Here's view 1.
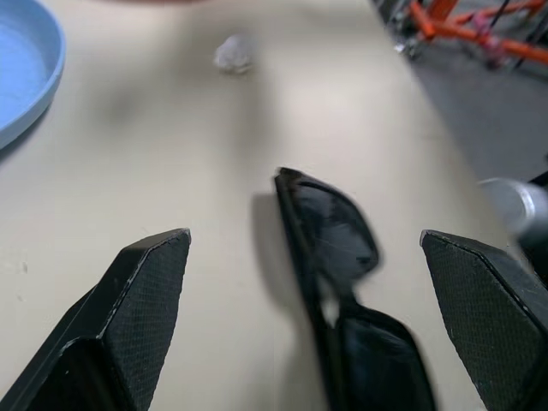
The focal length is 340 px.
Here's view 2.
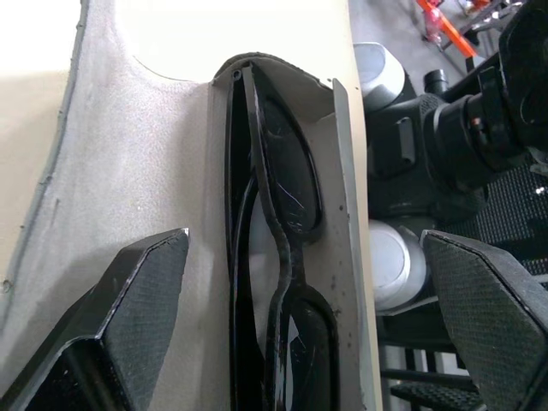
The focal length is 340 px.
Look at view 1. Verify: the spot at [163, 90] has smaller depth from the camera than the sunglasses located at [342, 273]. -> No.
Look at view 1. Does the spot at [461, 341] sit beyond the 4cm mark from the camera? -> Yes.
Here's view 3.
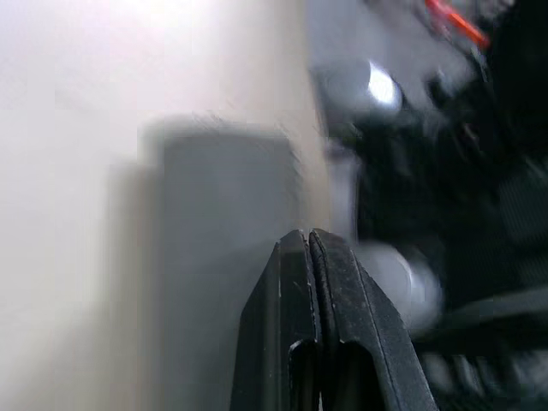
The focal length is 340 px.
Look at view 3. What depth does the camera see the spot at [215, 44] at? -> The spot at [215, 44] sits about 17.1cm away.
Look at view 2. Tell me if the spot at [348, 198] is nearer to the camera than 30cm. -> Yes.
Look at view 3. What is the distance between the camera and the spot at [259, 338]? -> Its depth is about 6.1cm.
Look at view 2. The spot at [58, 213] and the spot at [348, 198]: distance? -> Around 8.8cm.
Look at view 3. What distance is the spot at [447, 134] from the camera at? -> That's 27.1cm.
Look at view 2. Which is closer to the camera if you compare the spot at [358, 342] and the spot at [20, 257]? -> The spot at [20, 257], I think.
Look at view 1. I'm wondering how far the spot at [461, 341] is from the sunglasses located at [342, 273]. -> 7.0cm or so.
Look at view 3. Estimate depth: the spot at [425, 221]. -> Approximately 30.7cm.
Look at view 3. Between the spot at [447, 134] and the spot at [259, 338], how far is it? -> Approximately 26.8cm.
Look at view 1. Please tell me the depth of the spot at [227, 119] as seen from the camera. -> It's about 21.3cm away.
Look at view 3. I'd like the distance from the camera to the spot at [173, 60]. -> I'd say 15.4cm.
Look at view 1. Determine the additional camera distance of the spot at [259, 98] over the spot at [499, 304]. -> By about 16.2cm.
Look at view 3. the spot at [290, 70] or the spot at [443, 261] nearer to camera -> The spot at [290, 70] sits closer.
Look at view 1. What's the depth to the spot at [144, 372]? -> It's about 6.9cm away.
